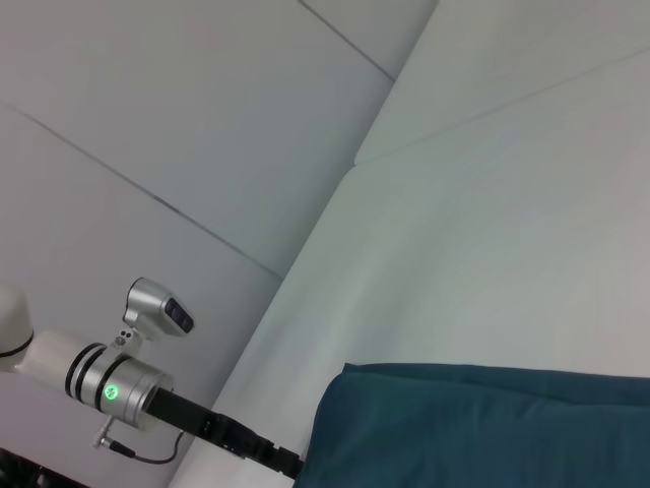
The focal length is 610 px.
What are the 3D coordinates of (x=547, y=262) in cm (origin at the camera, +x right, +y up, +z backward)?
(15.9, -1.2, -45.4)

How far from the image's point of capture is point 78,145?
91.5 centimetres

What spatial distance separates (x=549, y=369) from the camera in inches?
15.50

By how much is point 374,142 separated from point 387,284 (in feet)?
1.259

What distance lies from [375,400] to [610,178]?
0.258 meters

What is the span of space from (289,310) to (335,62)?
455 mm

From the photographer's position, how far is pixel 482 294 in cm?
49.9

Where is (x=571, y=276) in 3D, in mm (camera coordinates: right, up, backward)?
(164, -20, -425)

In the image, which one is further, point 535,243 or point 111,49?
point 111,49

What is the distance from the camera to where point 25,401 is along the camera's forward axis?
850 mm

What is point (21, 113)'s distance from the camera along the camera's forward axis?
34.87 inches

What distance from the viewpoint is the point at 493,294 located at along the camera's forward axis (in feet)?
1.602

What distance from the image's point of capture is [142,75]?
94.8cm

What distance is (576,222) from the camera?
453 mm

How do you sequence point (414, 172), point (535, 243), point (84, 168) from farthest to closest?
1. point (84, 168)
2. point (414, 172)
3. point (535, 243)

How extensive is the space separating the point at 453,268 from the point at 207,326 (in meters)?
0.532

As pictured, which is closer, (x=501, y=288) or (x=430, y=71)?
(x=501, y=288)

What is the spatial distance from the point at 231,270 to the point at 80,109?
0.328 m

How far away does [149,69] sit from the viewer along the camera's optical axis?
3.124 ft

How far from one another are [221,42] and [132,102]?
0.571 ft

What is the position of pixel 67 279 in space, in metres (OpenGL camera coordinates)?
(-0.384, -0.047, -0.906)

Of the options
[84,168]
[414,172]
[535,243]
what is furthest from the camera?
[84,168]

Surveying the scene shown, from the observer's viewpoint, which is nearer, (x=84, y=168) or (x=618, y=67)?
(x=618, y=67)
